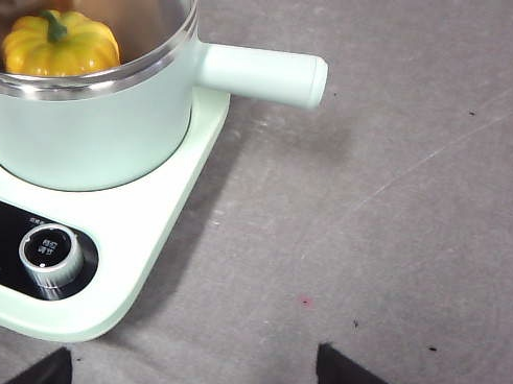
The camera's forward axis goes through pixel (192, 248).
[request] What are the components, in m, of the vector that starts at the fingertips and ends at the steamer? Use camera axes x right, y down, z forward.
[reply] (-0.058, -0.099, 0.142)
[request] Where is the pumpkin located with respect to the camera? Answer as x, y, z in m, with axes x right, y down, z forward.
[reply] (-0.086, -0.135, 0.311)
